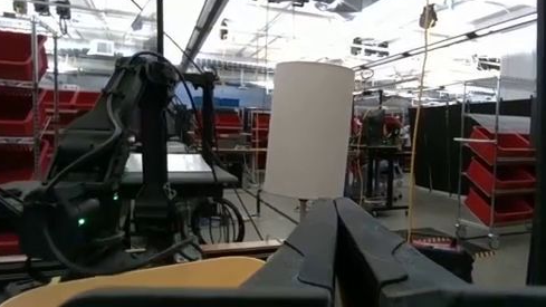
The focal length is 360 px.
the spot at pixel (383, 59) camera range: 15.7 ft
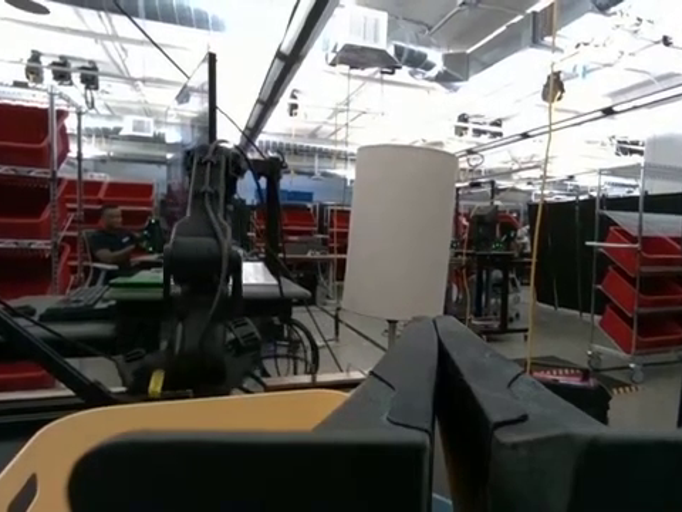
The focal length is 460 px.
the spot at pixel (496, 424) camera range: 0.2 ft
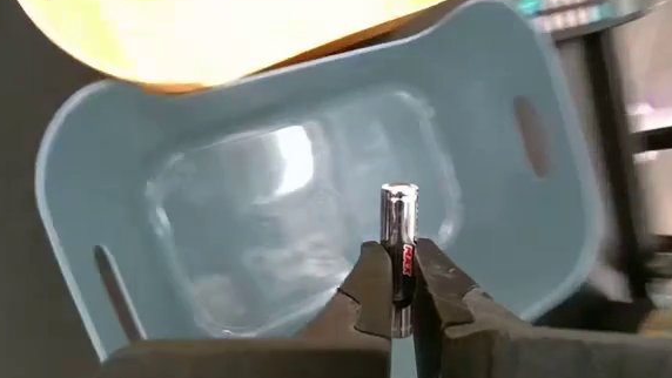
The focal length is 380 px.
the spot at pixel (524, 234) camera range: 0.9 ft
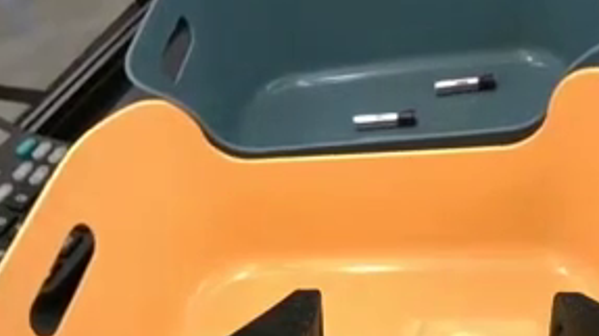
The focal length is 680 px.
the spot at pixel (537, 261) camera range: 1.3 ft
